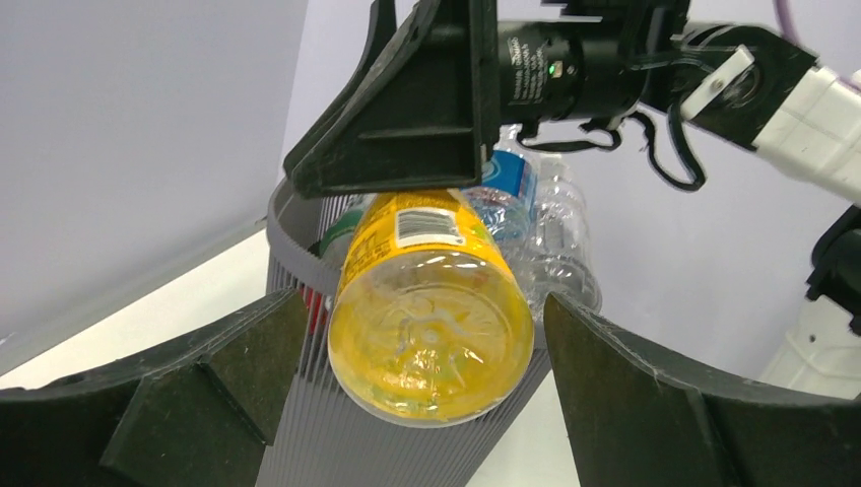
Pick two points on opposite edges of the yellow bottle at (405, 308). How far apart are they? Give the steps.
Physical span ~ 6.0 cm
Edge pixels: (333, 308), (528, 308)
Span in the image = 528 - 333 = 195 px
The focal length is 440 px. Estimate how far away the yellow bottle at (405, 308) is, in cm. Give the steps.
Depth = focal length * physical span / span in the image = 440 * 6.0 / 195 = 13.5 cm
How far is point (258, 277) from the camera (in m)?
0.69
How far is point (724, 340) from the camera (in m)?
0.75
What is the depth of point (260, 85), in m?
0.70
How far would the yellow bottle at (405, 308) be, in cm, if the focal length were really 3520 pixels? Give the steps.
Depth = focal length * physical span / span in the image = 3520 * 6.0 / 195 = 108.3 cm
